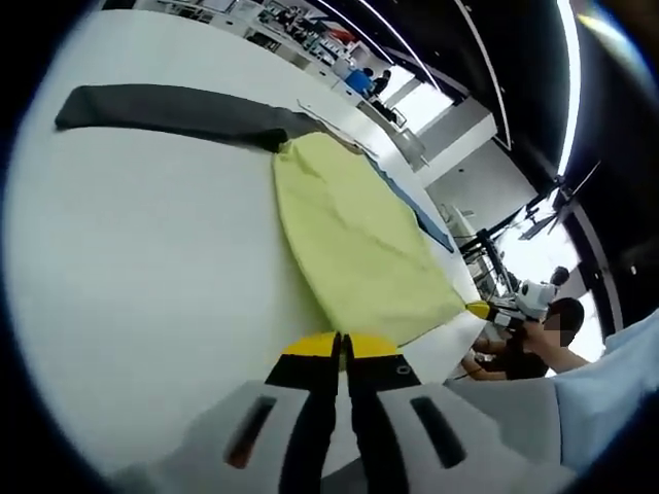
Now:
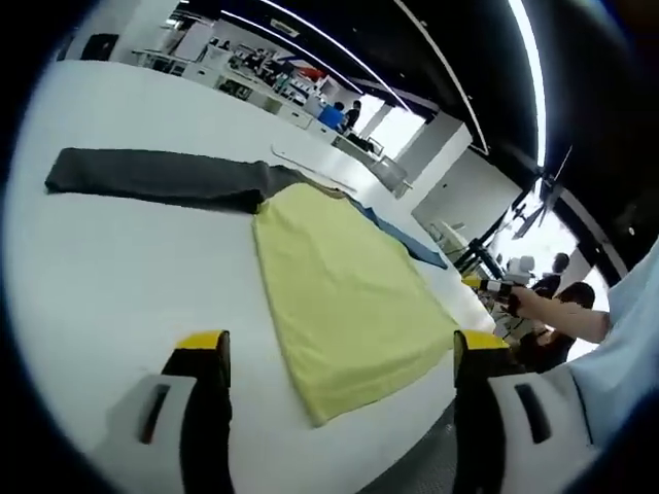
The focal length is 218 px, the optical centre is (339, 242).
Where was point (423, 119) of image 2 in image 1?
[451, 101]
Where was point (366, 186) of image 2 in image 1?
[385, 153]
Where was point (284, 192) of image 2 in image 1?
[306, 138]
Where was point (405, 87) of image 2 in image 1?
[437, 66]
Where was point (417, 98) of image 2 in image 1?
[448, 78]
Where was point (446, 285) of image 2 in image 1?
[449, 262]
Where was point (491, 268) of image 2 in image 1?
[494, 262]
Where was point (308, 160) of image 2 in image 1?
[332, 116]
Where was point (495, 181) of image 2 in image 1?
[513, 178]
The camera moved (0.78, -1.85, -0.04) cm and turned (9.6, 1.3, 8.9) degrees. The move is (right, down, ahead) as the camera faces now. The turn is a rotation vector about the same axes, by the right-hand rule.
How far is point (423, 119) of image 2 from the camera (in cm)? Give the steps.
Match in image 1: (451, 101)
Lens distortion: too large to triangulate
Depth by eye ≈ 492.5 cm
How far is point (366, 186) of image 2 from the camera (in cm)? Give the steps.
Match in image 1: (385, 153)
Lens distortion: small
Corrected for the turn = (385, 153) rotated by (-9.6, -1.3, -8.9) degrees = (367, 188)
Disparity in y = 188 - 186 = 2 px, too small to triangulate
Depth by eye ≈ 80.3 cm
